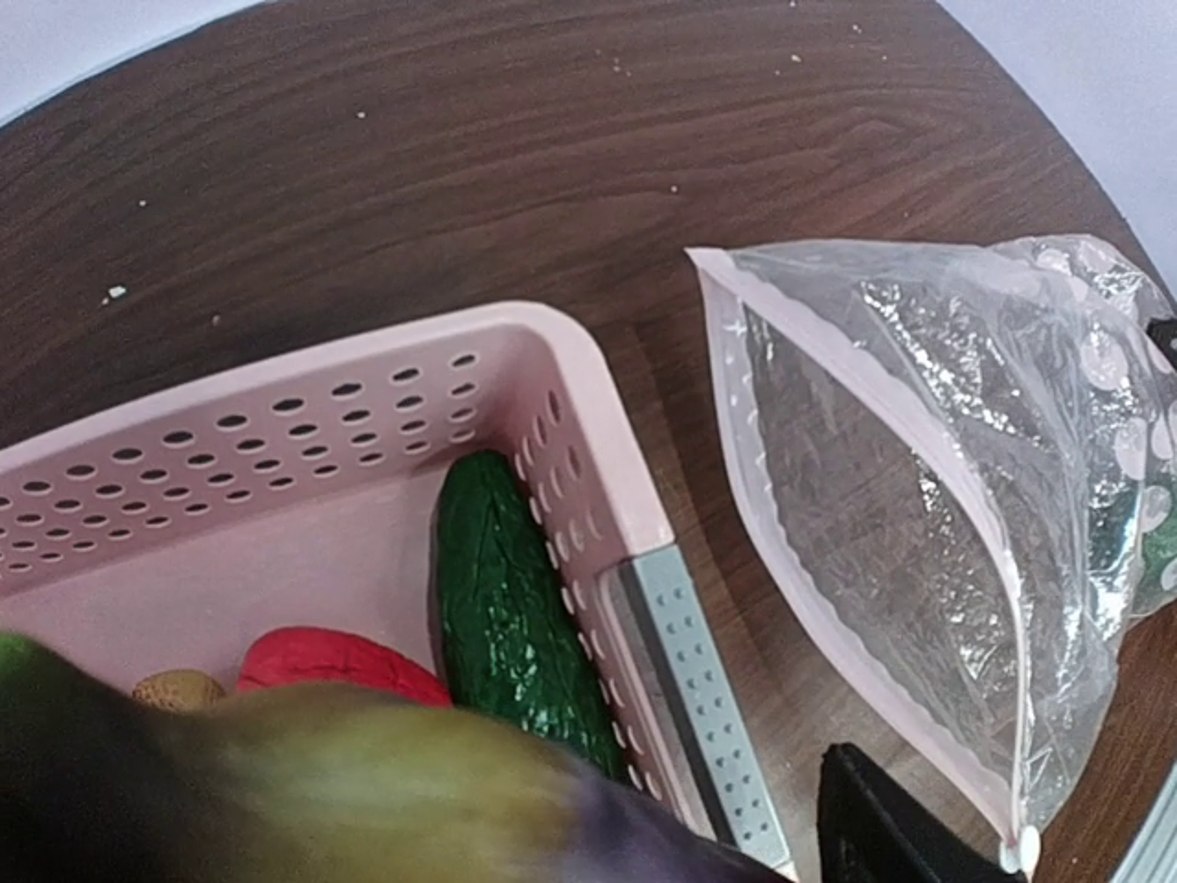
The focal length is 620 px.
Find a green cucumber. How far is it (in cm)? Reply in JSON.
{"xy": [521, 670], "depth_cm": 16.1}
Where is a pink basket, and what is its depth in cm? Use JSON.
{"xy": [239, 504], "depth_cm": 17.3}
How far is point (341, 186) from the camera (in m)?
0.23
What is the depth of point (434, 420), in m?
0.17
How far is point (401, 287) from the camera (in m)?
0.23
